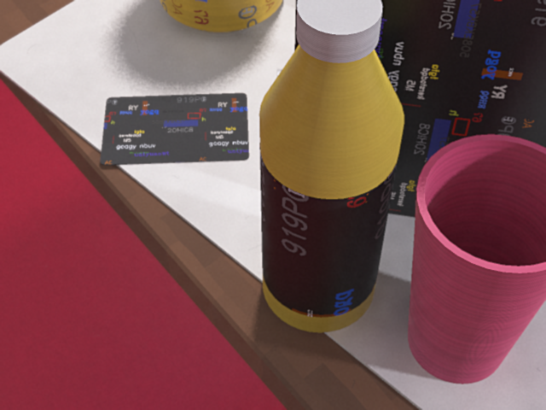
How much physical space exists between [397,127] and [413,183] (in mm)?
116

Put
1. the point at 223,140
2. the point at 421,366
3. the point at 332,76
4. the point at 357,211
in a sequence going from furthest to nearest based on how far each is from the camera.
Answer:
the point at 223,140
the point at 421,366
the point at 357,211
the point at 332,76

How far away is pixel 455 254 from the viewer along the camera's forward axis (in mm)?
320

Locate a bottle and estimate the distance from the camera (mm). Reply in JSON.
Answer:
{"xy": [328, 167], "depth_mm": 328}

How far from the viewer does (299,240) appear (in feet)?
1.211

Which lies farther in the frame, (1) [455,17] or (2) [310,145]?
(1) [455,17]

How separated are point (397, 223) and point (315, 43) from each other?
7.44 inches

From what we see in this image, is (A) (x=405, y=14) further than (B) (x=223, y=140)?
No

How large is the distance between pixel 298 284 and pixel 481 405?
0.342 feet

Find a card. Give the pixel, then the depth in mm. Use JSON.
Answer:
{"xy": [175, 129], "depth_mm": 510}

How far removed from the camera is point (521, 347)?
42.3 centimetres

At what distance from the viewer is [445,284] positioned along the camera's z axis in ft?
1.122

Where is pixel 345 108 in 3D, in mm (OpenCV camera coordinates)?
(27, -35, 316)

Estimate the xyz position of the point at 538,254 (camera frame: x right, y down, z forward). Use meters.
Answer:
(0.116, 0.022, 0.377)

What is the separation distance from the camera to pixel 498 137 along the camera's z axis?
14.00 inches

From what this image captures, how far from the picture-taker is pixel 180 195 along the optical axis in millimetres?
481

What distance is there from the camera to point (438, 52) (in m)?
0.376

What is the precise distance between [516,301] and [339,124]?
0.099 metres

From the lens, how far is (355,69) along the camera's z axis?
0.310 m
